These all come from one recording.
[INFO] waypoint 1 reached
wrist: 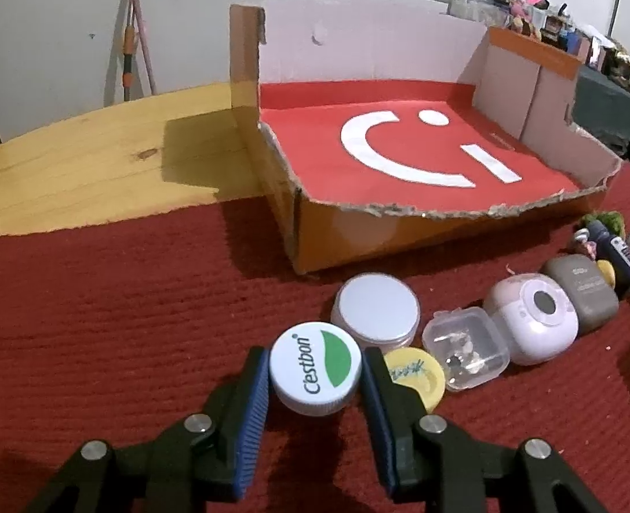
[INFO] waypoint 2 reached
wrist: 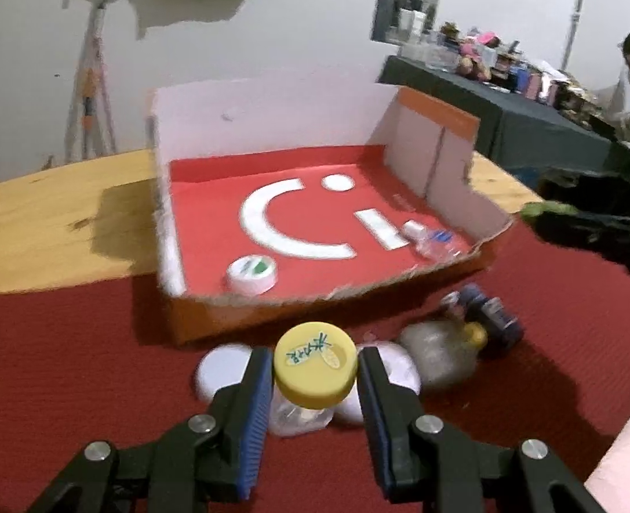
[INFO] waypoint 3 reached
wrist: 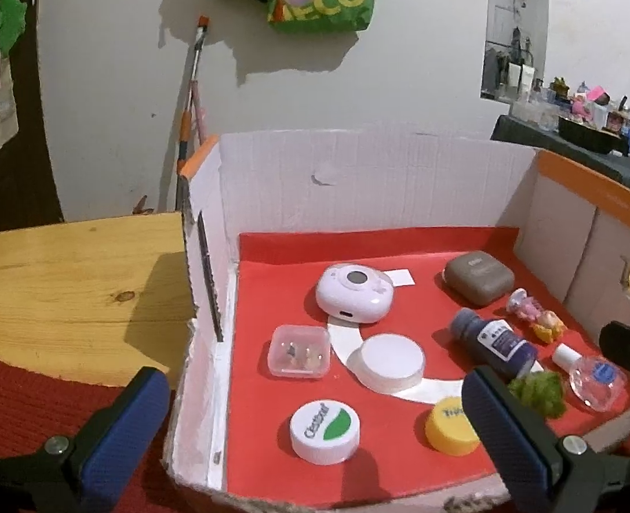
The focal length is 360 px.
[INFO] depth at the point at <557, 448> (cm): 5.9
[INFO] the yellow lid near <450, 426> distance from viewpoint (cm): 14.2
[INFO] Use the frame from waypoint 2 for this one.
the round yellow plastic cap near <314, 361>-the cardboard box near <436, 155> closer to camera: round yellow plastic cap
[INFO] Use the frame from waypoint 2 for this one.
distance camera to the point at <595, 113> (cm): 118.9
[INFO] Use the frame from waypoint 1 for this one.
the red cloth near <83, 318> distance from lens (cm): 15.1
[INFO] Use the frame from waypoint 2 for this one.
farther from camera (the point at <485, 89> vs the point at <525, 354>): point at <485, 89>
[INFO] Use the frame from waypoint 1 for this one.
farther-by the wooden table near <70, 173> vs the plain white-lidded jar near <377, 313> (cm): 10.4
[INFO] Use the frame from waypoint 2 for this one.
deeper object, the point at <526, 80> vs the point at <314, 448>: point at <526, 80>
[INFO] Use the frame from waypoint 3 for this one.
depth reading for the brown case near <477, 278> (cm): 24.6
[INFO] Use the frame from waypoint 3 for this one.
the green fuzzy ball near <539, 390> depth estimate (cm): 14.4
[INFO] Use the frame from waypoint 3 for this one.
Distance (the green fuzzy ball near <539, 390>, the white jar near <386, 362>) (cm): 8.6
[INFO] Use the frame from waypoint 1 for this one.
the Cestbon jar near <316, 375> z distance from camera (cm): 11.1
